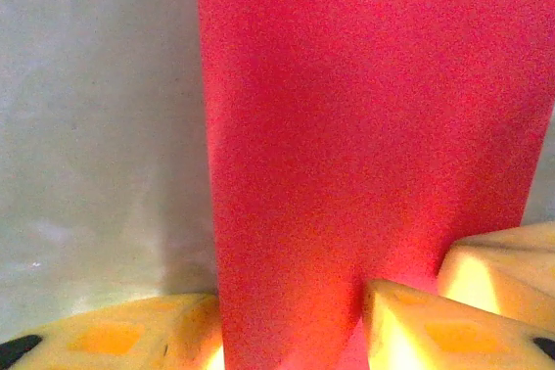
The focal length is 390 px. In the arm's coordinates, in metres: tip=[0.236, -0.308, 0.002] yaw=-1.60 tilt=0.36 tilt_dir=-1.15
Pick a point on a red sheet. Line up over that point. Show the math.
Red sheet: at (383, 57)
Where the gripper would land: (282, 274)
Error right in the picture ~ 0.018 m
Error up in the picture ~ 0.053 m
Picture right, in the arm's axes = (cos(yaw), sin(yaw)) = (cos(-1.60), sin(-1.60)) = (-0.029, -1.000)
Picture up, in the arm's axes = (-sin(yaw), cos(yaw)) = (1.000, -0.029)
Move = error right * picture right + error up * picture up = 0.018 * (-0.029, -1.000) + 0.053 * (1.000, -0.029) = (0.052, -0.020) m
New position = tip + move = (0.236, -0.308) + (0.052, -0.020) = (0.288, -0.328) m
Length of the move = sqrt(0.052**2 + (-0.020)**2) = 0.056 m
Lined up to begin with (within 0.02 m)? 0.056 >= 0.02, so no
